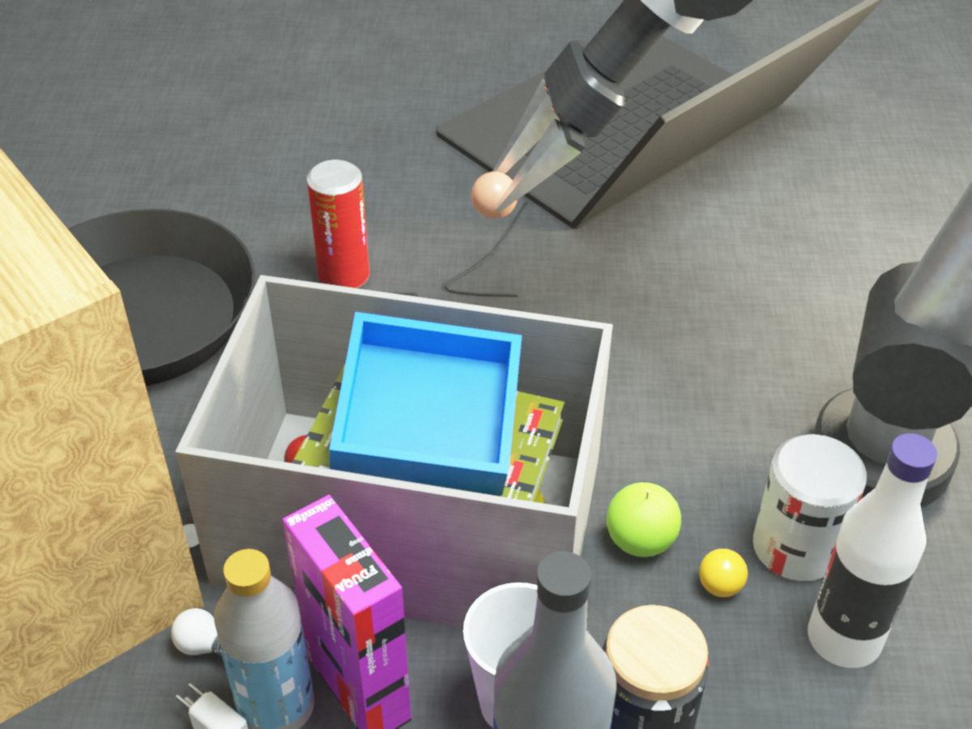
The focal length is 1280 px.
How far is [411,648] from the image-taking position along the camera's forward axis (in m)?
1.03

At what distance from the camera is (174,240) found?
1.35 m

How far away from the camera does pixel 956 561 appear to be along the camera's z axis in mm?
1094

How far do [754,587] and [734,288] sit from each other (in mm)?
372

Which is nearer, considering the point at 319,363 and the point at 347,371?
the point at 347,371

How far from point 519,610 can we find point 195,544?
30.5 cm

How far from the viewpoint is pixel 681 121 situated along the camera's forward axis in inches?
49.16

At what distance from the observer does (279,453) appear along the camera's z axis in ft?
3.84

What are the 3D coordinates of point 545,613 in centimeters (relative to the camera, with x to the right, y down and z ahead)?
(3.4, 14.2, 73.0)

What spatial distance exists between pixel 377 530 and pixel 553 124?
0.35 m

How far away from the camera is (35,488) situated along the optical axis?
0.86m

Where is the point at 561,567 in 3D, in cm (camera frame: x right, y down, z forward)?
(4.3, 11.4, 72.3)

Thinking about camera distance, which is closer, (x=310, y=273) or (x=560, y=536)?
(x=560, y=536)

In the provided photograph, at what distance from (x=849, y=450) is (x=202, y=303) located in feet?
2.15

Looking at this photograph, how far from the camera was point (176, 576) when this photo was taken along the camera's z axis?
101.2 cm

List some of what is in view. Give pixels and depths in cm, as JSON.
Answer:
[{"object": "bulb", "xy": [195, 633], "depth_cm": 100.3}, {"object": "tray", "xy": [427, 404], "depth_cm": 102.5}]

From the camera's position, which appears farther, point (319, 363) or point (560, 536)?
point (319, 363)

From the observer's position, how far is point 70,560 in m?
0.93
